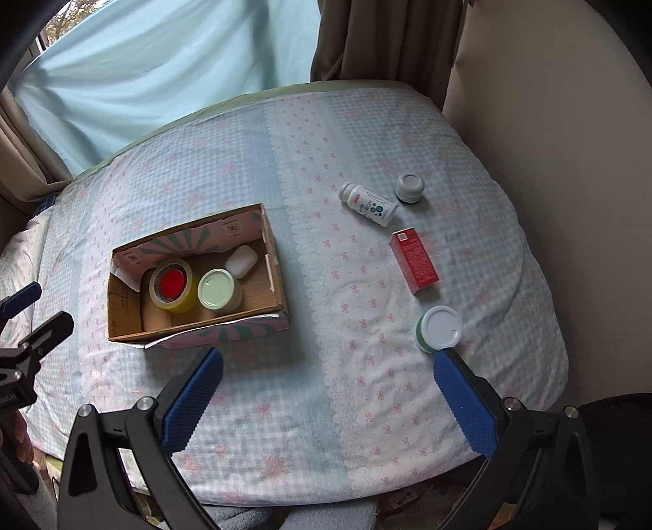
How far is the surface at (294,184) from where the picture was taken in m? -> 0.48
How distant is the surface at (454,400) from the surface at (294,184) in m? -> 0.48
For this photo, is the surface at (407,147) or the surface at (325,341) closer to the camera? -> surface at (325,341)
